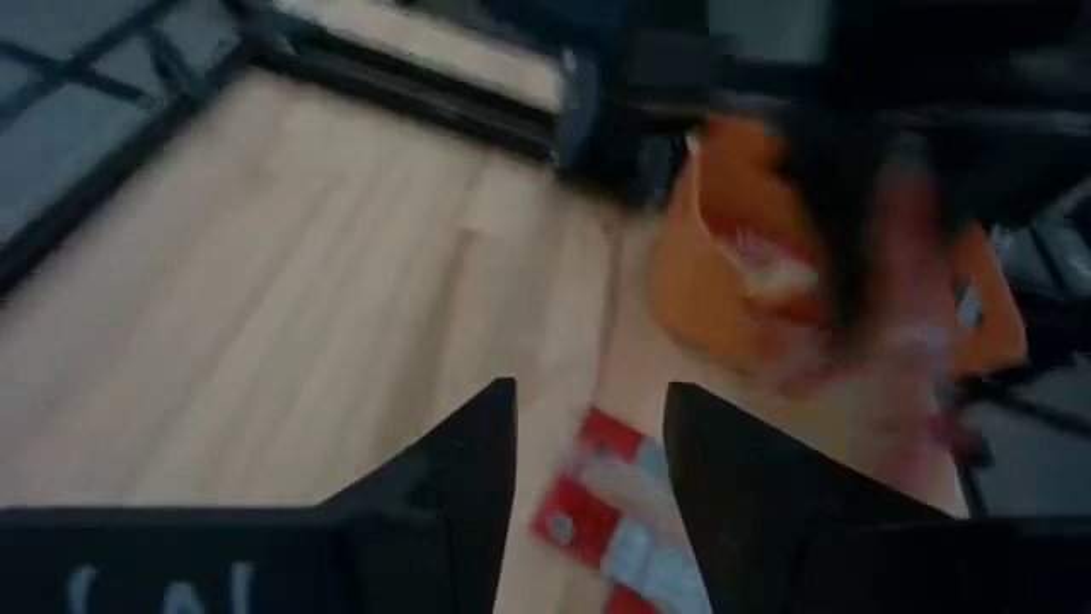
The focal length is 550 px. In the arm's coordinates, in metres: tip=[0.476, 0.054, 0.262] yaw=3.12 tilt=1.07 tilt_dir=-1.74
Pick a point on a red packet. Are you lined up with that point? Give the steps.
Red packet: at (607, 510)
Where the gripper would land, going straight down: below the picture
Gap right in the picture ≈ 0.093 m
Gap up in the picture ≈ 0.078 m
Picture right, in the arm's axes = (cos(yaw), sin(yaw)) = (cos(3.12), sin(3.12)) = (-1.000, 0.022)
Picture up, in the arm's axes = (-sin(yaw), cos(yaw)) = (-0.022, -1.000)
Move = gap right * picture right + gap up * picture up = 0.093 * (-1.000, 0.022) + 0.078 * (-0.022, -1.000) = (-0.095, -0.076) m
Target = tip + move = (0.476, 0.054) + (-0.095, -0.076) = (0.381, -0.022) m
Length of the move = sqrt((-0.095)^2 + (-0.076)^2) = 0.122 m
Lined up (within 0.02 m)? 0.122 >= 0.02, so no
